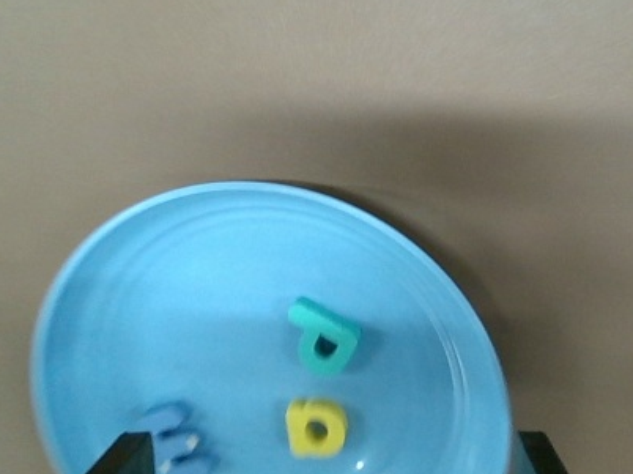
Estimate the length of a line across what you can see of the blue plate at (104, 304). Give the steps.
Actual span ≈ 19.6 cm
Edges: (32, 384), (504, 384)
Apparent span = 504 − 32 = 472 px
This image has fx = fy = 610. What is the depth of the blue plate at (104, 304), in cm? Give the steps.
Depth = focal length × actual span ÷ apparent span = 610 × 19.6 ÷ 472 = 25.3 cm
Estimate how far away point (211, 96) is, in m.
0.247
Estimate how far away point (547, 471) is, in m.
0.127
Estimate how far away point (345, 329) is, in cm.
24.9
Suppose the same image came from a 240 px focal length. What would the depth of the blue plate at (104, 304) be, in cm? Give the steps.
Depth = focal length × actual span ÷ apparent span = 240 × 19.6 ÷ 472 = 10.0 cm
